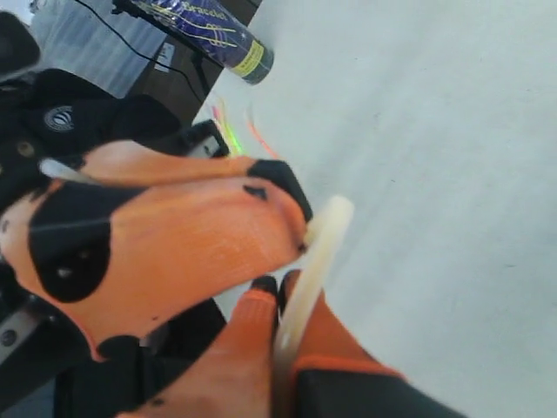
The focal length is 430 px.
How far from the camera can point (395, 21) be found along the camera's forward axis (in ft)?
1.77

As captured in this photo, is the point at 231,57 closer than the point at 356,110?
No

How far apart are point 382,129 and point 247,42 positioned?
0.29 meters

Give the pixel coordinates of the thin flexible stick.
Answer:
[321,248]

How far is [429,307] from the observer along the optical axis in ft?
1.20

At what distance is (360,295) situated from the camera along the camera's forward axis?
41.8 cm

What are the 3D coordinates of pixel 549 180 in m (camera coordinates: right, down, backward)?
(0.213, -0.007, -0.339)

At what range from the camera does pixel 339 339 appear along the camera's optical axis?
8.2 cm

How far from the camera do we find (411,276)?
0.39 m

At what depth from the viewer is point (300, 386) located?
0.219 feet

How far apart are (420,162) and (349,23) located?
10.79 inches

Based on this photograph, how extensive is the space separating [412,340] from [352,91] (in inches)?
12.16

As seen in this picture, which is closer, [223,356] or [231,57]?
[223,356]

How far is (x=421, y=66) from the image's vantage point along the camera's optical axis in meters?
0.48

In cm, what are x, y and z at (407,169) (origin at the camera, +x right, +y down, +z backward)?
(13.3, -2.1, -43.8)

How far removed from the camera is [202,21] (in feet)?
2.00

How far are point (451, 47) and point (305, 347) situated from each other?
0.46 meters

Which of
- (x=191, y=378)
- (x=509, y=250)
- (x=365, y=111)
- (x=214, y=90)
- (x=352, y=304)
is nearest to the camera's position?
(x=191, y=378)
